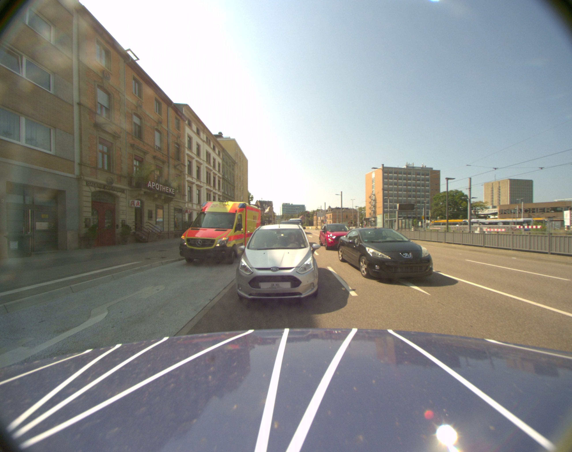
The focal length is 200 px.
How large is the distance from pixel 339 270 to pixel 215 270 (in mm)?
4565

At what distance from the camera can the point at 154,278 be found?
6.19m

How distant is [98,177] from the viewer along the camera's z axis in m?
13.8

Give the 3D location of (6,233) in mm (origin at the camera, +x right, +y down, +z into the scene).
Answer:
(-13238, 231, 9469)

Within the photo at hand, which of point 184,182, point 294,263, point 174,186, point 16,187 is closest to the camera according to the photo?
point 294,263

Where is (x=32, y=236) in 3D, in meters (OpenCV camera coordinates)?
(-13.73, 0.45, 10.85)

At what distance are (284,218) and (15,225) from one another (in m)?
64.9

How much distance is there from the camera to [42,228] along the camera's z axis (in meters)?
11.3

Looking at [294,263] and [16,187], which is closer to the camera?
[294,263]

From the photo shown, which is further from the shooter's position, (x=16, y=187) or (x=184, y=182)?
(x=184, y=182)

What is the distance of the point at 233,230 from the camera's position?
27.0 feet

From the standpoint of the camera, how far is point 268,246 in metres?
5.96

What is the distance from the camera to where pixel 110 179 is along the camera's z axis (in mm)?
14754

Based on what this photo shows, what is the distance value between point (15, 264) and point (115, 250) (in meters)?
5.14

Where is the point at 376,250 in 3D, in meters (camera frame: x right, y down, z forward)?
(2.40, 0.60, 5.43)

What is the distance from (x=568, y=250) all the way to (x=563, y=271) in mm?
1812

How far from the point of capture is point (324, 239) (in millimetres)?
12699

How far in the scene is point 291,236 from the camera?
17.3ft

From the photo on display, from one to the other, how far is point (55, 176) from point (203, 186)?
1968 centimetres

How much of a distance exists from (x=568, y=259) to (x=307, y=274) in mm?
11606

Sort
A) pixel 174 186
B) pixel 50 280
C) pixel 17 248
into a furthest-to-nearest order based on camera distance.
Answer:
pixel 174 186, pixel 17 248, pixel 50 280

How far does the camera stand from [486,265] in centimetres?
806
